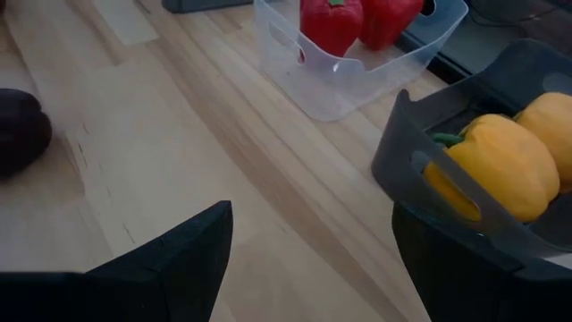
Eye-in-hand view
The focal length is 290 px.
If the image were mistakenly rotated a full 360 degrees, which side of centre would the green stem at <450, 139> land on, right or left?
Right.

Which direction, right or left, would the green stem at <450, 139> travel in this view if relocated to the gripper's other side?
Left.

